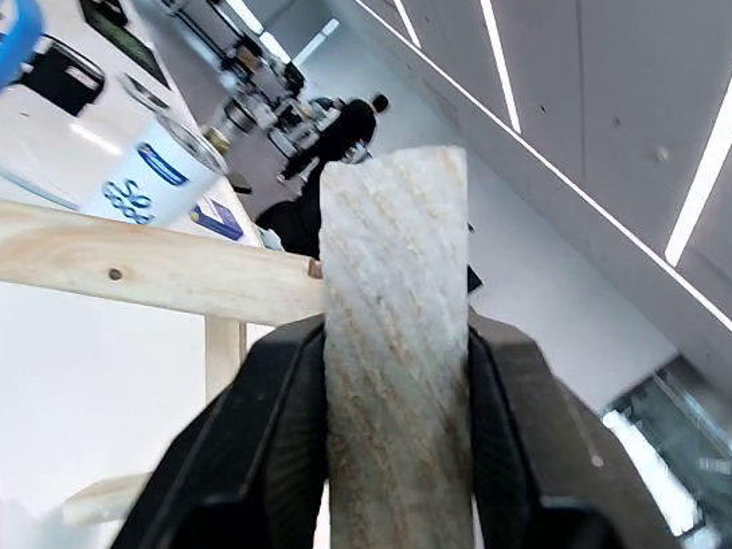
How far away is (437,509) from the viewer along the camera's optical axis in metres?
0.072

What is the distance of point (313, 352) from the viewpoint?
0.074 meters

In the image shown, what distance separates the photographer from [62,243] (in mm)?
118

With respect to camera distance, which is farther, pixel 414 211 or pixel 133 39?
pixel 133 39

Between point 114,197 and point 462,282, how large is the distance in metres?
0.470

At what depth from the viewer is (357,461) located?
0.245ft

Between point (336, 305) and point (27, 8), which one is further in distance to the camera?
point (27, 8)

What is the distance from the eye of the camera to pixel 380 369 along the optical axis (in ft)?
0.250

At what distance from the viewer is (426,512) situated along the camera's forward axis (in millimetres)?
72

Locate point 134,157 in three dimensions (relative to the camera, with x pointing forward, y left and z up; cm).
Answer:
(43.7, 23.3, 11.8)

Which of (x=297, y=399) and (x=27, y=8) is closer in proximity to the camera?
(x=297, y=399)

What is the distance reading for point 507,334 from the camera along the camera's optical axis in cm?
7.1

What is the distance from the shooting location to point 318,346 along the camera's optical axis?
0.255 ft

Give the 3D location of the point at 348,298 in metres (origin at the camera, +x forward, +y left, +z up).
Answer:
(0.079, 0.003, -0.005)

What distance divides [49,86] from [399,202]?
2.459 ft

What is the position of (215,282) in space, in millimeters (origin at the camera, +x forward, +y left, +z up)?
(116, 41, -2)

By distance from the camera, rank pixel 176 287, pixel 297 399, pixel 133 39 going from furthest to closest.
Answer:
pixel 133 39 → pixel 176 287 → pixel 297 399

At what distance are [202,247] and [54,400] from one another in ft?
0.982

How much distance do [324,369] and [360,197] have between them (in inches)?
1.37

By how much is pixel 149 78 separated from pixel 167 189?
83.7 centimetres

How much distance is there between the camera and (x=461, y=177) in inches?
3.20

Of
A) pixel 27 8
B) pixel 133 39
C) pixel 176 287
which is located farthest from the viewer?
pixel 133 39

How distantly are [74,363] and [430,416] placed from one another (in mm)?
388
